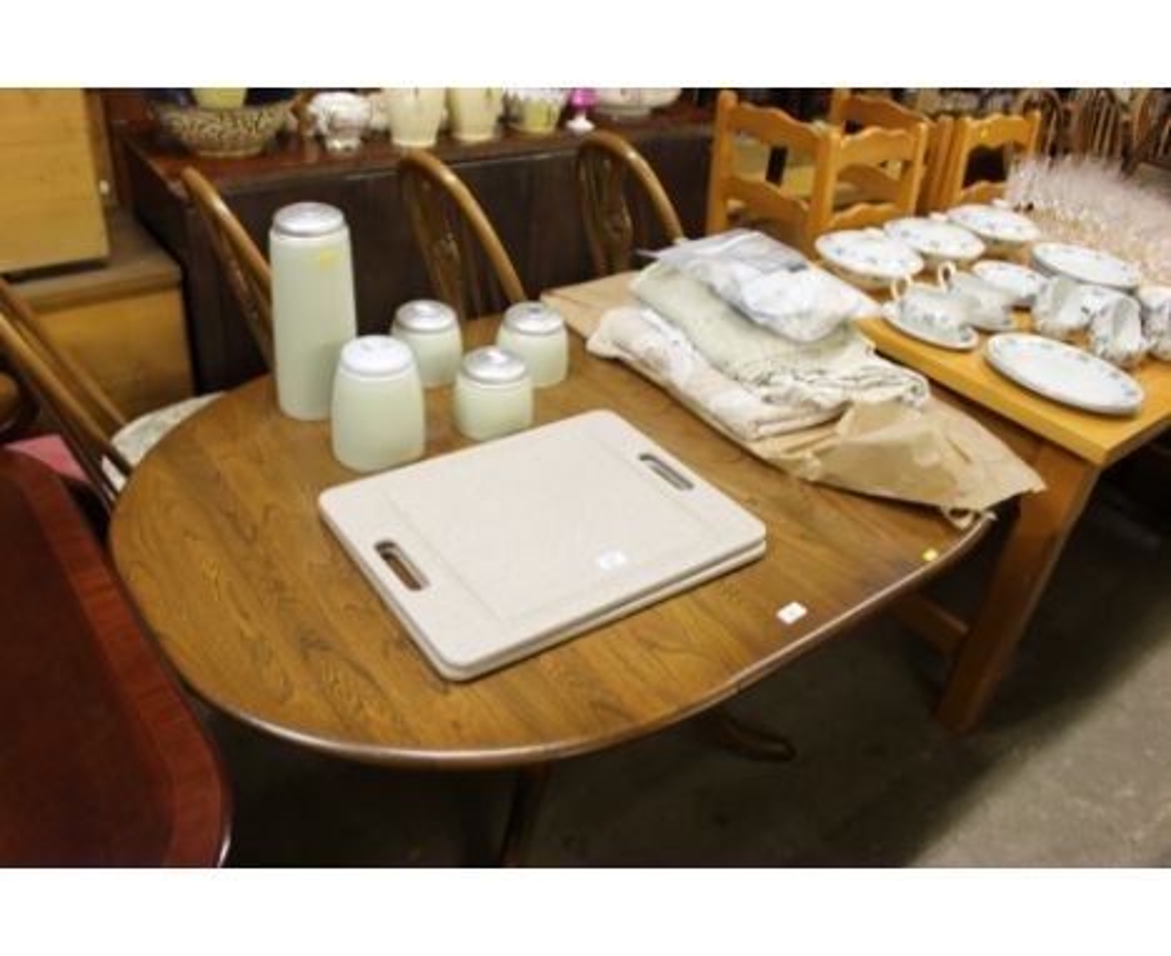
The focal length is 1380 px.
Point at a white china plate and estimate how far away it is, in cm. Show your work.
Pixel: (1064, 374)
Edges: (987, 346), (1142, 404)
Apparent span = √((1142 - 987)² + (404 - 346)²) = 165 px
Actual span ≈ 26.0 cm
Depth = focal length · actual span / apparent span = 1380 · 26.0 / 165 = 217.5 cm
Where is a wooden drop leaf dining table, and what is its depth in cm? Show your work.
Pixel: (539, 709)
Edges: (126, 581), (944, 566)
Apparent span = √((944 - 126)² + (581 - 566)²) = 818 px
Actual span ≈ 94.4 cm
Depth = focal length · actual span / apparent span = 1380 · 94.4 / 818 = 159.3 cm
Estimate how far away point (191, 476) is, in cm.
177.9
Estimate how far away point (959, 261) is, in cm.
254.9
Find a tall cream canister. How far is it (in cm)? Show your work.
Pixel: (309, 304)
Edges: (306, 419), (311, 203)
Apparent span = √((311 - 306)² + (419 - 203)²) = 216 px
Actual span ≈ 28.1 cm
Depth = focal length · actual span / apparent span = 1380 · 28.1 / 216 = 179.5 cm
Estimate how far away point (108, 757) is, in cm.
146.8
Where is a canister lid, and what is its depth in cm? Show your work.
Pixel: (376, 356)
Edges: (341, 356), (414, 356)
Apparent span = 414 - 341 = 73 px
Actual span ≈ 9.1 cm
Depth = focal length · actual span / apparent span = 1380 · 9.1 / 73 = 172.0 cm
